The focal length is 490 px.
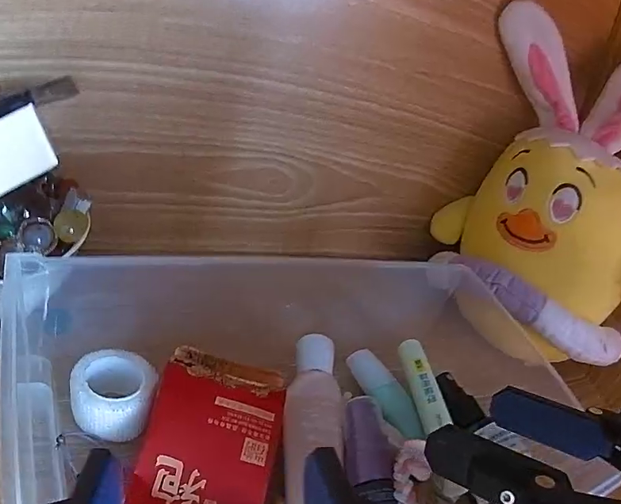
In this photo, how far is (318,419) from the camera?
0.221m

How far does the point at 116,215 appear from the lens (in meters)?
0.307

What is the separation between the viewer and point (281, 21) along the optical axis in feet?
0.926

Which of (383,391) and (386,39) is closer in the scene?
(383,391)

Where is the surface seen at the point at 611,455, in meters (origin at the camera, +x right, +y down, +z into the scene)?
(0.129, 0.074, 0.160)

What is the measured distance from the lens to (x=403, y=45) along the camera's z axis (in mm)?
321

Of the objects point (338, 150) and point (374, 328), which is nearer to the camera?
point (374, 328)

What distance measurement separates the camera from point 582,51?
1.225ft

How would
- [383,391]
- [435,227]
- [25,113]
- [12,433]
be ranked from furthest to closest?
[435,227] → [383,391] → [25,113] → [12,433]

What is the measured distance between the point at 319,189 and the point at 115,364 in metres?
0.212

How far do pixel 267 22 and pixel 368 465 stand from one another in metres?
0.254

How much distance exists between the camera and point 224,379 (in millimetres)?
203

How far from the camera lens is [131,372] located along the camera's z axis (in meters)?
0.201

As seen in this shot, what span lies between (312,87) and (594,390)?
0.349 meters

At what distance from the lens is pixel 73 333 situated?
0.199 meters

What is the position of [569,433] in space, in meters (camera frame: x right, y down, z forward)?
(0.112, 0.068, 0.173)

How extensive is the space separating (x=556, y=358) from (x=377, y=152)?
200 millimetres

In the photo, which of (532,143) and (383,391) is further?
(532,143)

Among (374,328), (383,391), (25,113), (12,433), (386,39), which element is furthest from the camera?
(386,39)

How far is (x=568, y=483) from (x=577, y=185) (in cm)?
24.2

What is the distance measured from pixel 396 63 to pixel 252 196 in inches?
5.63

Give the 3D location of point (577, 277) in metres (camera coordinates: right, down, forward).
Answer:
(0.185, 0.009, 0.299)

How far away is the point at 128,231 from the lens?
0.317 metres
